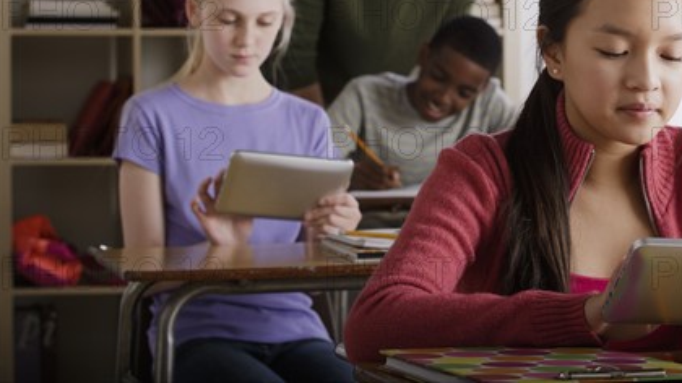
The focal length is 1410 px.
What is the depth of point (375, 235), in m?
2.475
